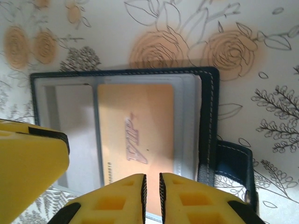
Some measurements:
Along the tool's up/down axis, how far is the card holder at (x=207, y=116) from the gripper's pointing line? Roughly is fine. Spell it out.
up by three centimetres

how far the tan-orange card at (x=136, y=140) from gripper fingers
Roughly is fine. Spell it out.
three centimetres

If I wanted my jaws lined up with the card holder at (x=207, y=116), how far would I slide sideways? Roughly is fine. Spell it out.
right by three centimetres

How far does the TCP still need to travel forward to reach the level of the card holder at (x=207, y=116)? Roughly is fine. Spell it out.
two centimetres

